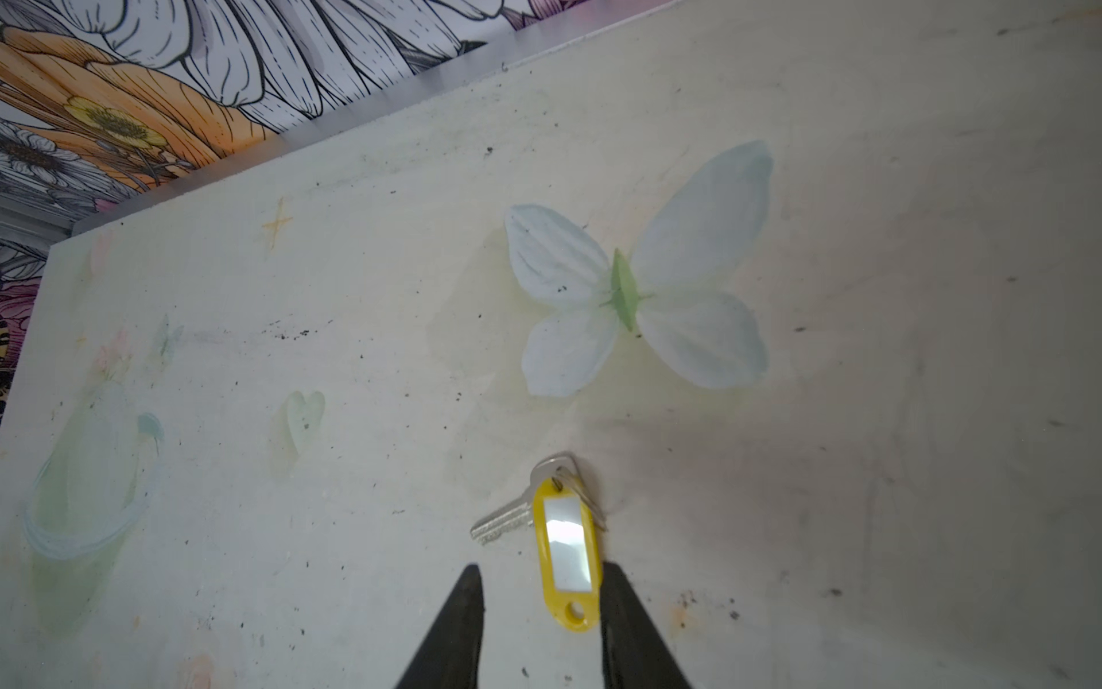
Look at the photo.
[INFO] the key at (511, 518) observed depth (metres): 0.153
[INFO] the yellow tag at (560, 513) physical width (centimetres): 2.2
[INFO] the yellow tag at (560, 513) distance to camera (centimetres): 14.0
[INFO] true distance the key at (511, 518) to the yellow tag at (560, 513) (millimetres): 24
